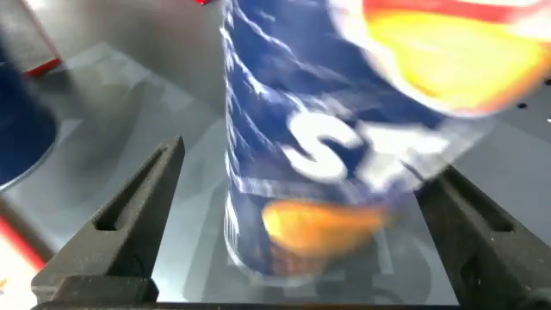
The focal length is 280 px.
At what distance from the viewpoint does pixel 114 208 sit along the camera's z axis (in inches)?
3.21

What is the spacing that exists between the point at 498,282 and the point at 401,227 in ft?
0.365

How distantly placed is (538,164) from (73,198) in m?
0.328

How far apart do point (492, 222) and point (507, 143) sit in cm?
19.2

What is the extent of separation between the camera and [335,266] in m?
0.161

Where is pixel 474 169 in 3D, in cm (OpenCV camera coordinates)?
(14.8, 1.1, 20.6)

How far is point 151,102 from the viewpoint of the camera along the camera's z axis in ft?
0.729

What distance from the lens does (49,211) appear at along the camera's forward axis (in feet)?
0.545

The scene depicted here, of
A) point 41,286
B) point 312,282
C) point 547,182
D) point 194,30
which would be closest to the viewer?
point 41,286

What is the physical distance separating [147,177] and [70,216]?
0.110m

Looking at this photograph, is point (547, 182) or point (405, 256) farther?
point (547, 182)

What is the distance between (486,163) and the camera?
0.210 meters

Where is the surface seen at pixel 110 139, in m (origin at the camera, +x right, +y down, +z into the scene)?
(-0.117, -0.011, 0.199)

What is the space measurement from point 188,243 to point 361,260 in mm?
101

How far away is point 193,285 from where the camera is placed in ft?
0.494

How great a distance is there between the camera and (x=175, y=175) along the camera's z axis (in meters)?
0.110

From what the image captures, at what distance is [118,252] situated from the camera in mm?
69

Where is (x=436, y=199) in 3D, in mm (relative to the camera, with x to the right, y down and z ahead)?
(54, 15, 94)

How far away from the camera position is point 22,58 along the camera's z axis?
21.5 cm

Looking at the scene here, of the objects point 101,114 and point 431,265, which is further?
point 101,114

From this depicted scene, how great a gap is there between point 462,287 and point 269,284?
9.7cm

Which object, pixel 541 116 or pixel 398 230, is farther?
pixel 541 116

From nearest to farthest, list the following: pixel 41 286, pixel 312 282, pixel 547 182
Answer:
1. pixel 41 286
2. pixel 312 282
3. pixel 547 182
